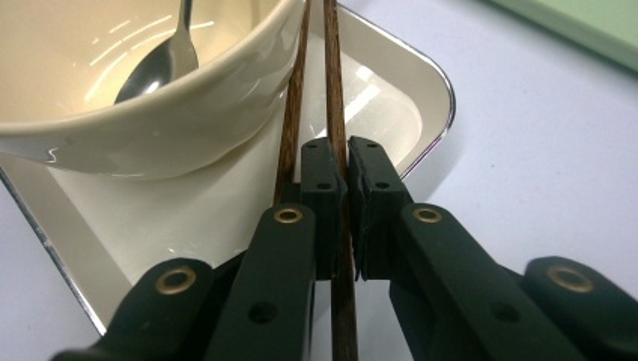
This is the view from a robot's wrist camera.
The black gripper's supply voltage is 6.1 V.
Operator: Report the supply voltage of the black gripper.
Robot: 6.1 V
Operator: Which is closer: the point at <613, 128>, the point at <297, 247>?
Robot: the point at <297, 247>
Operator: Which is at less depth: the point at <435, 343> or the chopsticks at <331, 91>?
Robot: The point at <435, 343>.
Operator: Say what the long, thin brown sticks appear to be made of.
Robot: They appear to be made of wood.
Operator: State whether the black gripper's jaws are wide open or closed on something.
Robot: closed on something
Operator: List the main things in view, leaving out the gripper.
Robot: bowl, spoon, chopsticks, tray, green object
Operator: The point at <57, 190> vs the point at <524, 307>, which is nearer the lens?
Robot: That's the point at <524, 307>.
